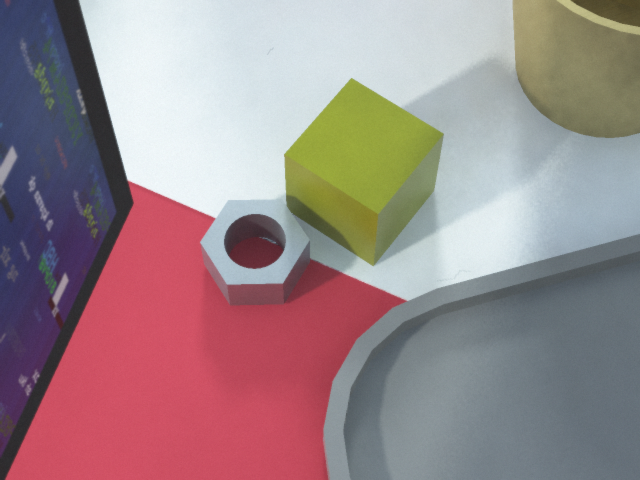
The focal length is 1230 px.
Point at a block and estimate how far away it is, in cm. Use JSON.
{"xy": [362, 170], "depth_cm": 40.2}
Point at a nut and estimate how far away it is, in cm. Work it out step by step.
Location: (250, 225)
Endpoints: (202, 252), (309, 252)
Size in the image = 309 - 202 = 107 px
Actual size ~ 3.6 cm
Distance from the camera = focal length * actual size / size in the image = 1230 * 3.6 / 107 = 41.4 cm
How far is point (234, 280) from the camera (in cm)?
40.6
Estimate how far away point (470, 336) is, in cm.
41.3
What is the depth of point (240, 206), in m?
0.419
